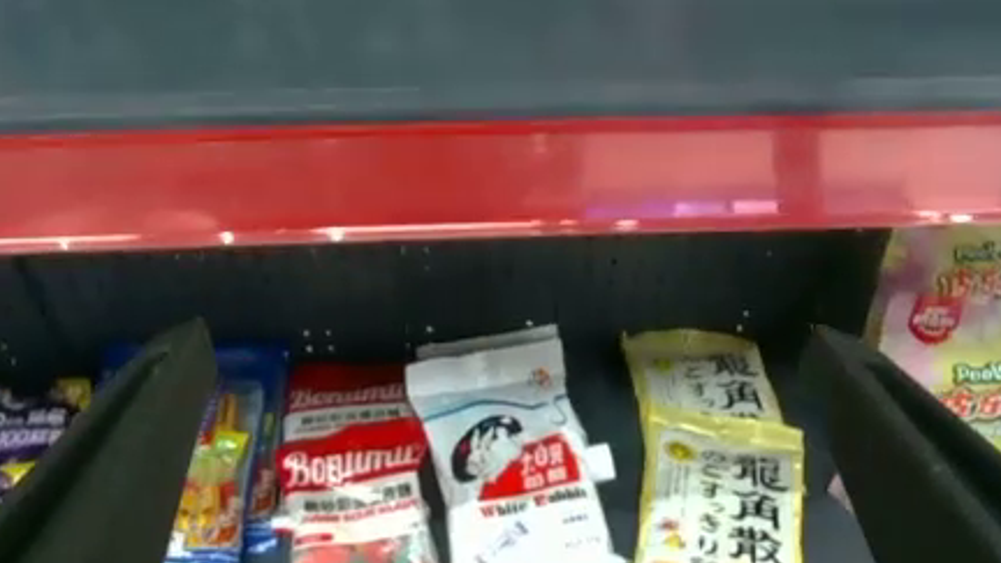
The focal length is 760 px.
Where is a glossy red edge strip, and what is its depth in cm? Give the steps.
Position in the image: (422, 181)
Edge pixels: (454, 123), (457, 237)
Apparent size = sqrt((457 - 454)^2 + (237 - 123)^2) = 114 px
True size: about 3.9 cm
Depth = focal length * true size / apparent size = 760 * 3.9 / 114 = 26.0 cm
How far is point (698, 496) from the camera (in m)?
0.625
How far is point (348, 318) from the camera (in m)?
0.728
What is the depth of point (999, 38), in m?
0.301
